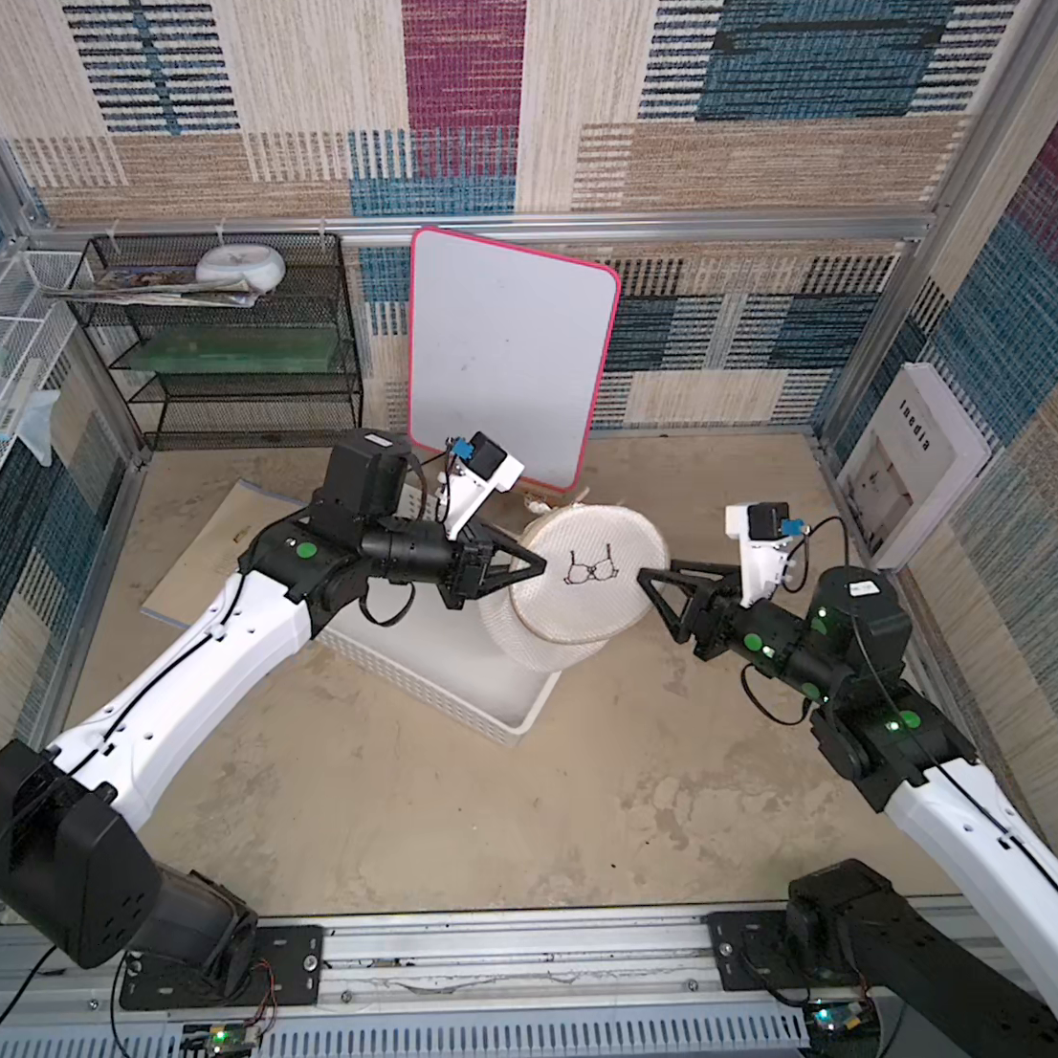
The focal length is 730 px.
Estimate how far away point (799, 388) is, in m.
1.214
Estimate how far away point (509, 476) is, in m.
0.632
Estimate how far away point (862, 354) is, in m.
1.107
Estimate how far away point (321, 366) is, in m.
0.957
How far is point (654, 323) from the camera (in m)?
1.116
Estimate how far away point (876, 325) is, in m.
1.078
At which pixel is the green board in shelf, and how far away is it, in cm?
(163, 350), 100.5 cm
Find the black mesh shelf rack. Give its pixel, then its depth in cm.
(214, 348), 101.4 cm
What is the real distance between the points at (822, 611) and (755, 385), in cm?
73.1
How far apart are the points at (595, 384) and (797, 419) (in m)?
0.512
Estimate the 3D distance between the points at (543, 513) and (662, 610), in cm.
14.5
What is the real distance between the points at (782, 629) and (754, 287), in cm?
62.9
